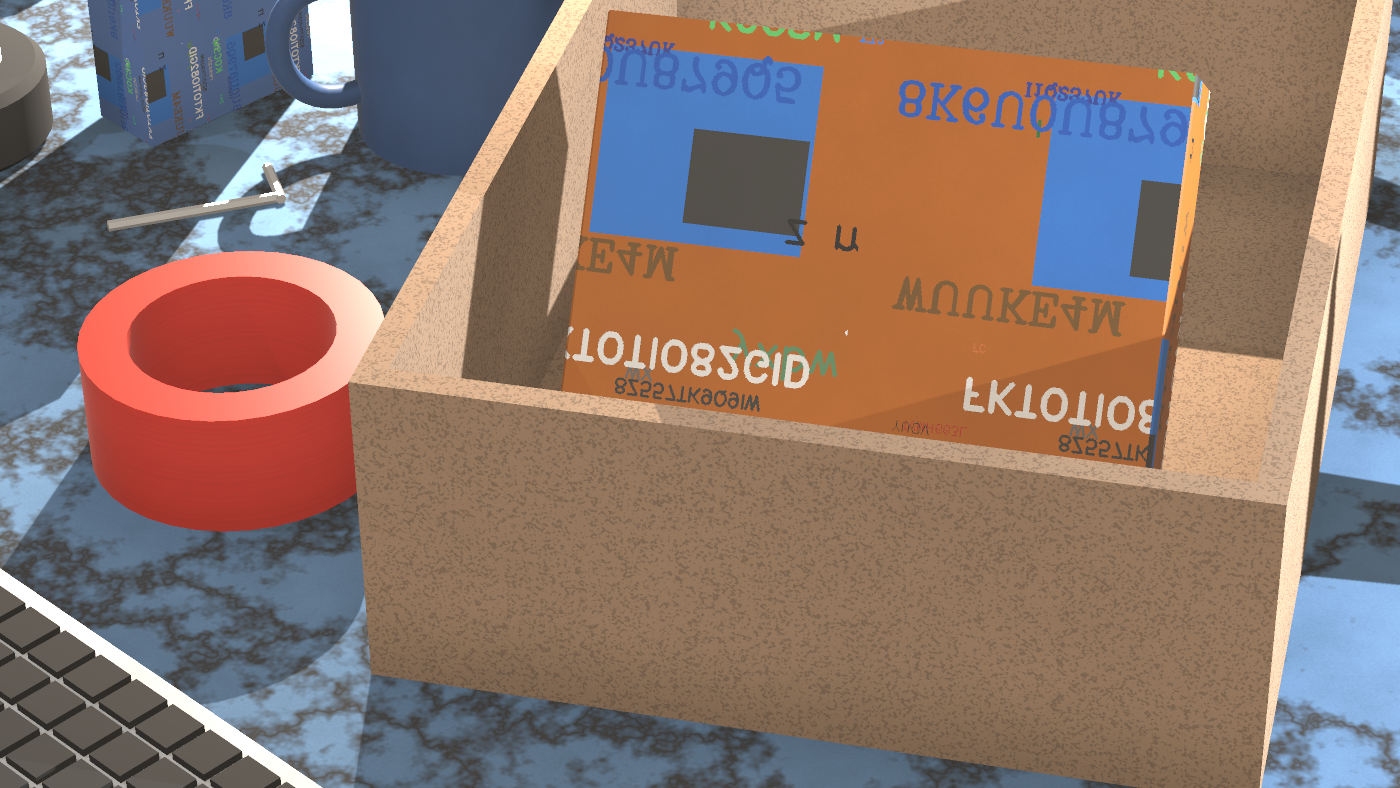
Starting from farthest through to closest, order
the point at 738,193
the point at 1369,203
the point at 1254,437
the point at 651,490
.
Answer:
the point at 1369,203 > the point at 1254,437 > the point at 738,193 > the point at 651,490

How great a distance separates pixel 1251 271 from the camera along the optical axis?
1.461 m

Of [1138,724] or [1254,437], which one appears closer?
[1138,724]

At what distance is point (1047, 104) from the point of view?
1248 mm

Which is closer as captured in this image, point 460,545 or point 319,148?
point 460,545

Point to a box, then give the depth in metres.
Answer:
(887, 236), 1.259 metres

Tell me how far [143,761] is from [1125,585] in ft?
1.049

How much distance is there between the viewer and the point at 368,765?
1.227m

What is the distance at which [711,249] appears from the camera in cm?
127.1

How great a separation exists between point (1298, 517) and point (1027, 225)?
0.132 meters

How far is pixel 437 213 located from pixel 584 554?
1.074ft

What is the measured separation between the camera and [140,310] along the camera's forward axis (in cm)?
136.5

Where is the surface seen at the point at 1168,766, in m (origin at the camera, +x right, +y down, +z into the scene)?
(0.151, 0.120, 1.206)

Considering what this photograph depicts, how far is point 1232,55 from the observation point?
1.498 metres

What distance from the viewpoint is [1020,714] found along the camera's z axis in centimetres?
120.8

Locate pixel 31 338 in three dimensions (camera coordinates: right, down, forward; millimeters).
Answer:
(-257, -21, 1438)

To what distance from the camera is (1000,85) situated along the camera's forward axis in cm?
125.2

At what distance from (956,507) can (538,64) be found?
0.288 metres
